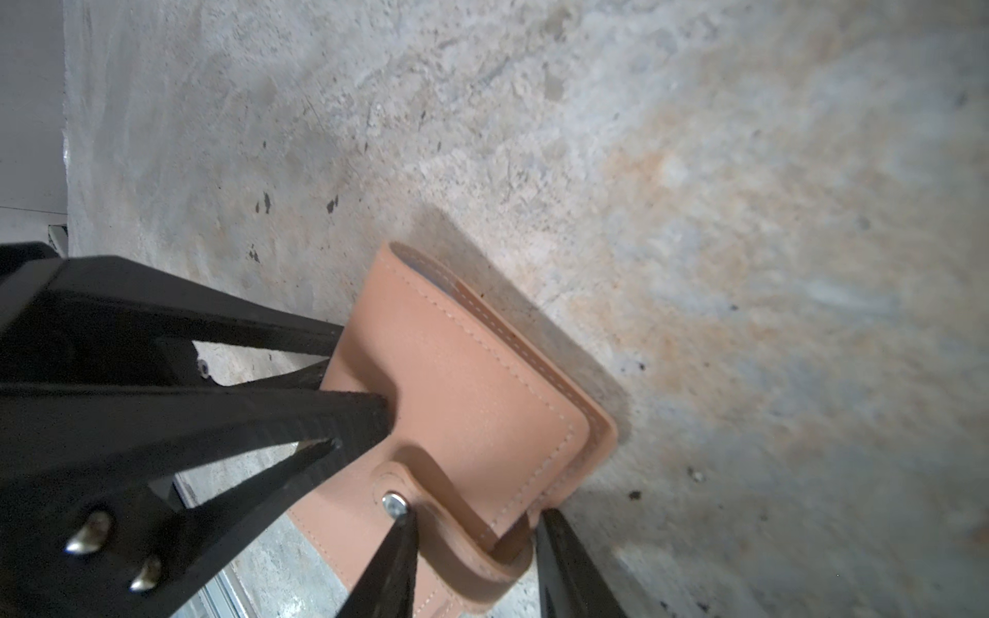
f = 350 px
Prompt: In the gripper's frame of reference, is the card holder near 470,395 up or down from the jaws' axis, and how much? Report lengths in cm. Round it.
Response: 3 cm up

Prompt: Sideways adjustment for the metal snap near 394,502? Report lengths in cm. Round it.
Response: 2 cm to the left

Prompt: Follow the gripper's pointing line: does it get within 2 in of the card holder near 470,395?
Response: Yes

